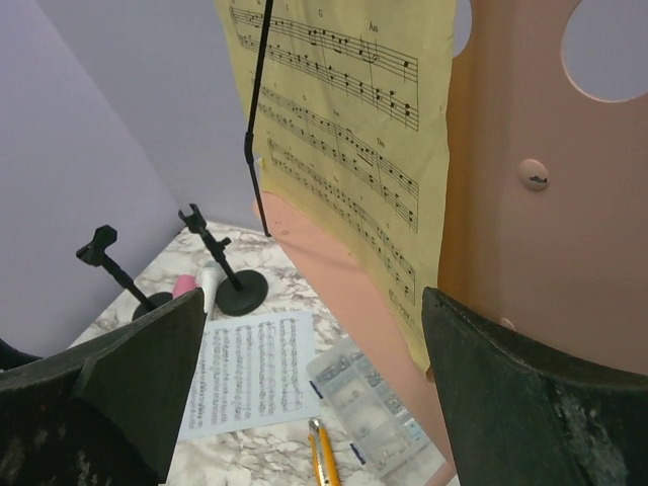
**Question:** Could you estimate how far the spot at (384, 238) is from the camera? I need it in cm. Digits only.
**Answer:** 18.6

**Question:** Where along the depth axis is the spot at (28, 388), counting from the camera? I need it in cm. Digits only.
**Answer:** 6.4

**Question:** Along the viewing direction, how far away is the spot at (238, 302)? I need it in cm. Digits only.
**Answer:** 82.0

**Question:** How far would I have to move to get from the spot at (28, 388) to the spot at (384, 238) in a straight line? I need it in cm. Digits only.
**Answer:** 14.6

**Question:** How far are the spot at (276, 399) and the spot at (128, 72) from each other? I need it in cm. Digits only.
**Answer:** 69.8

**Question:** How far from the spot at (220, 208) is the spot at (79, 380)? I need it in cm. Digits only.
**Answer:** 96.9

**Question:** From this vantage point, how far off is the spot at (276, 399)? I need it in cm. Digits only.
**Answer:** 67.0

